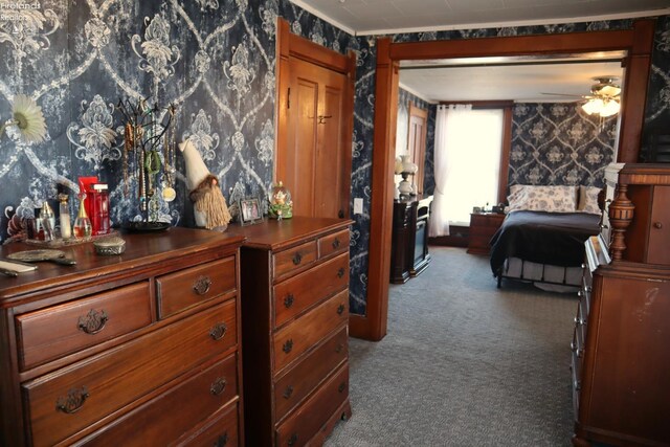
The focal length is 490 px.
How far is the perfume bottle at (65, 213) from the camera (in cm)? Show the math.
Edges: (62, 193), (66, 238)
Physical size ≈ 14.8 cm
Size in pixels = √((66 − 62)² + (238 − 193)²) = 45 px
Distance = focal length × physical size ÷ size in pixels = 490 × 14.8 ÷ 45 = 161.2 cm
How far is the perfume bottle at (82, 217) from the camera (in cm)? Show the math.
Edges: (82, 195), (82, 237)
Physical size ≈ 14.3 cm
Size in pixels = 237 − 195 = 42 px
Distance = focal length × physical size ÷ size in pixels = 490 × 14.3 ÷ 42 = 166.8 cm
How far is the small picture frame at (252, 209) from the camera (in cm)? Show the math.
Edges: (249, 197), (249, 224)
Physical size ≈ 13.6 cm
Size in pixels = 224 − 197 = 27 px
Distance = focal length × physical size ÷ size in pixels = 490 × 13.6 ÷ 27 = 246.8 cm
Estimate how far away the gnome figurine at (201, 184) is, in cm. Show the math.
Edges: (186, 139), (216, 230)
Physical size ≈ 42.2 cm
Size in pixels = √((216 − 186)² + (230 − 139)²) = 96 px
Distance = focal length × physical size ÷ size in pixels = 490 × 42.2 ÷ 96 = 215.4 cm
